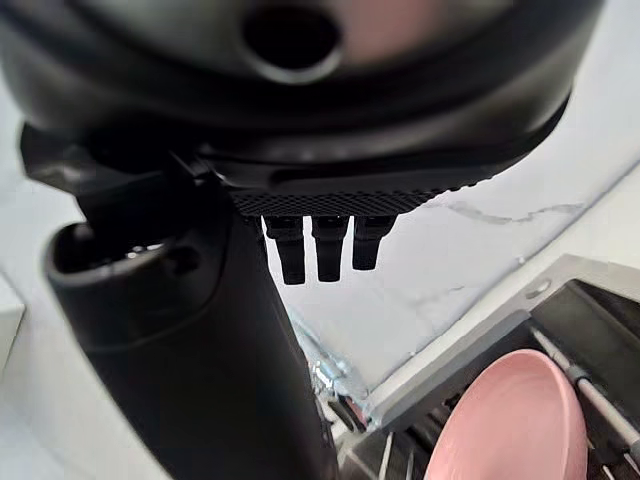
### Looking at this photo, is pixel 366,365 or pixel 538,161 farther from where the picture was taken?
pixel 366,365

### I need the actual distance from pixel 538,161 to pixel 181,445, not the on-screen one. (in cm) Just the number.
52.8

### I need to know: is pixel 492,410 over 67 centimetres from the camera? (Y/N)
N

### Report the depth value at pixel 472,386. (in cm) Just the number.
30.4

### At what distance from the camera does pixel 479,315 appear (cm)? Just the number.
47.9

### Find the distance between pixel 164,266 and pixel 366,365. (in cm) Just the number.
57.0

### In this photo, does pixel 181,445 lie less than 10 centimetres from the point the shot was taken from? (Y/N)
Y

### Can you tell how far pixel 164,266 is from the camera (cm)? Just the number.
5.6

